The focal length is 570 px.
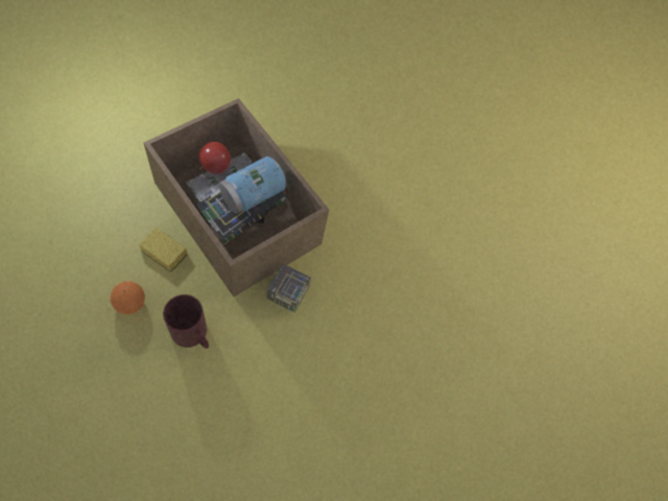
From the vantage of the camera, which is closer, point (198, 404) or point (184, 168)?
point (198, 404)

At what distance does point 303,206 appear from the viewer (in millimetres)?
1381

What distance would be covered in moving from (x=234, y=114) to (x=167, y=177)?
0.855ft

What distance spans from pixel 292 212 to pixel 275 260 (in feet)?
0.61

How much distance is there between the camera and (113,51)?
1.64 m

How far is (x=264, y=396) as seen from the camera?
4.107 ft

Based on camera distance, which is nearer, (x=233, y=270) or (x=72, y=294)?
(x=233, y=270)

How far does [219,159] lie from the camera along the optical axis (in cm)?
136.6

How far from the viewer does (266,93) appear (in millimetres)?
1641

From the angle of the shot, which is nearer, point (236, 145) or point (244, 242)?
point (244, 242)

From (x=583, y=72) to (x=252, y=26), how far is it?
105.3 cm

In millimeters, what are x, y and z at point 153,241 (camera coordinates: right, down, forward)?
(-430, -21, 1350)

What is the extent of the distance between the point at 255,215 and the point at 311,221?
141 mm

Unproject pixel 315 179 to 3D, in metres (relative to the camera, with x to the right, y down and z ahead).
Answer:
(-0.050, -0.191, 1.527)

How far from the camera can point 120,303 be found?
1.24m

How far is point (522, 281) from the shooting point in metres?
1.46

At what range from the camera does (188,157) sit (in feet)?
4.74
